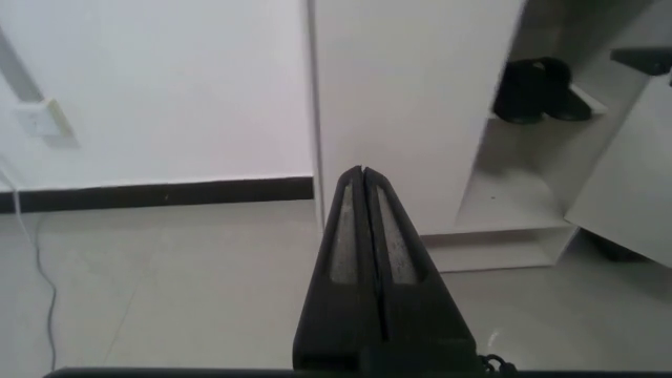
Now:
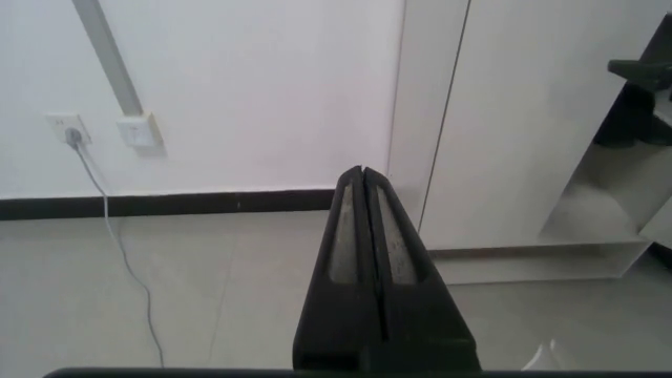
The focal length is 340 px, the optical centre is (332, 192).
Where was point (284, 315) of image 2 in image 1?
[194, 310]
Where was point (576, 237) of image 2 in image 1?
[501, 222]
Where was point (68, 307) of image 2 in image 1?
out of view
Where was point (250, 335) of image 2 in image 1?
[155, 332]
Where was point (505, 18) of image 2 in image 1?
out of view
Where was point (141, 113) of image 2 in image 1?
[40, 100]
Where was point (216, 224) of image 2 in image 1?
[139, 217]
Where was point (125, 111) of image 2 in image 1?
[21, 97]
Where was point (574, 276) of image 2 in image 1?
[510, 265]
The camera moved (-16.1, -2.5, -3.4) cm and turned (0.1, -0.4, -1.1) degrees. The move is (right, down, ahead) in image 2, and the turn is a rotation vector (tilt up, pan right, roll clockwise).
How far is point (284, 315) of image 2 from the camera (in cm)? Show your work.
In image 1: (194, 310)
Lens distortion: small
With the camera's turn undone = (194, 310) rotated by (-0.1, 0.4, 1.1) degrees = (194, 308)
Parallax in x = 194 − 284 = -90 px
Pixels from centre = 194 − 332 = -138 px
Depth = (focal length × move right − pixels from centre × move ahead) / parallax = (340 × (-16.1) − (-138) × (-3.4)) / (-90) = (-5474 − 469.2) / (-90) = -5943.2 / (-90) = 66.0 cm
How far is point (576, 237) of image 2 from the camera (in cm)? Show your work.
In image 1: (501, 222)
Lens distortion: too large to triangulate
Estimated depth ≈ 63.6 cm
